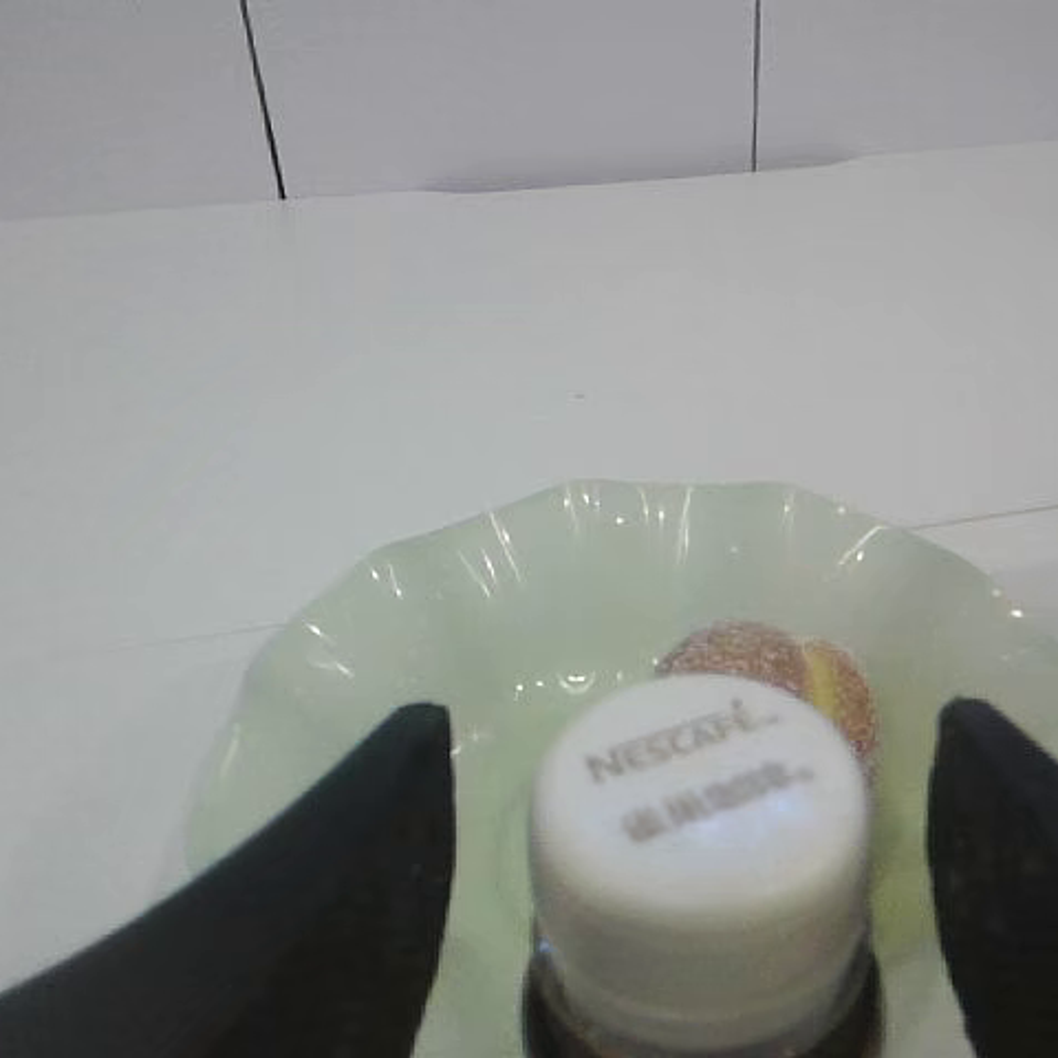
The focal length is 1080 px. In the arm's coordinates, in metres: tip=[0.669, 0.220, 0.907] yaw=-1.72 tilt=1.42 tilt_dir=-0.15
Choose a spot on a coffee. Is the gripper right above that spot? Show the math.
Coffee: pixel (699, 862)
Spot straight below the gripper: (694, 778)
Offset right in the picture ≈ 0.000 m
Offset up in the picture ≈ -0.025 m
Picture right, in the arm's axes = (cos(yaw), sin(yaw)) = (cos(-1.72), sin(-1.72)) = (-0.149, -0.989)
Picture up, in the arm's axes = (-sin(yaw), cos(yaw)) = (0.989, -0.149)
Move = offset right × picture right + offset up × picture up = 0.000 × (-0.149, -0.989) + (-0.025) × (0.989, -0.149) = (-0.025, 0.004) m
Target = tip + move = (0.669, 0.220) + (-0.025, 0.004) = (0.644, 0.224) m
Distance to move = √((-0.025)² + 0.004²) = 0.025 m
Lined up (within 0.02 m)? 0.025 ≥ 0.02, so no
